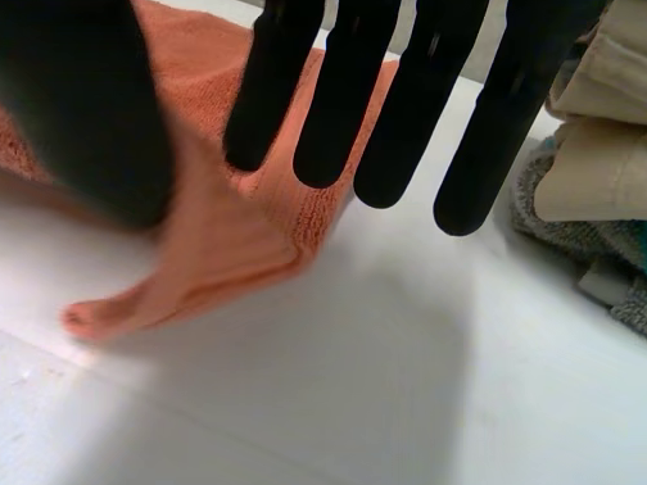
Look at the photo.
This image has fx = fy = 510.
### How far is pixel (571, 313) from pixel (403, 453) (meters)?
0.118 meters

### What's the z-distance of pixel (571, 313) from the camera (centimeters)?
21.7 centimeters

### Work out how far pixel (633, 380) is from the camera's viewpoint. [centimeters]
19.2 centimeters

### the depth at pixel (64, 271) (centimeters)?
15.2 centimeters

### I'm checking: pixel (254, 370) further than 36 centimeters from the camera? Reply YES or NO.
NO

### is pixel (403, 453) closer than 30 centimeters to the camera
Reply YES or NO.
YES

